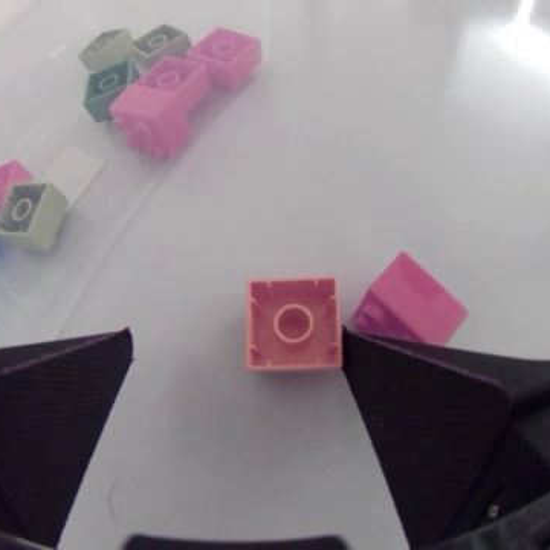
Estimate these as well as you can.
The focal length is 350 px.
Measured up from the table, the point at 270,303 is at 19 millimetres.
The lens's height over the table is 135 millimetres.
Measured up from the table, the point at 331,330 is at 19 millimetres.
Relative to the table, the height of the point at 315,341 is 19 millimetres.
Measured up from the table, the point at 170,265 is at 0 millimetres.
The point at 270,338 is 19 millimetres above the table.
